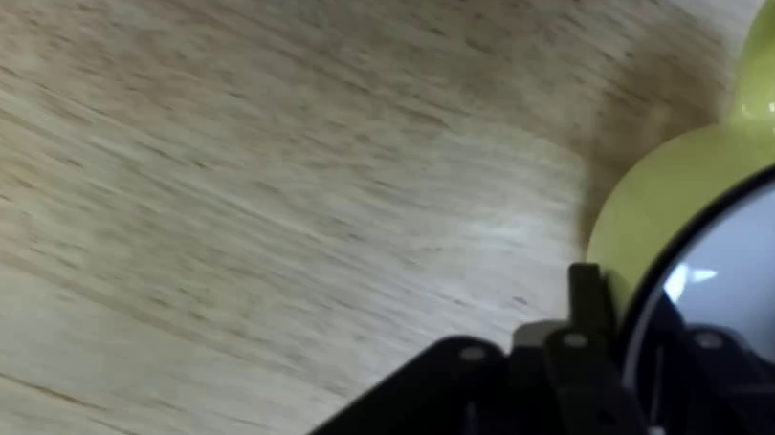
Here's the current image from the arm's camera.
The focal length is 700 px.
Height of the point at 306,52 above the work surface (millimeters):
0
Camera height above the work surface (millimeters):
210
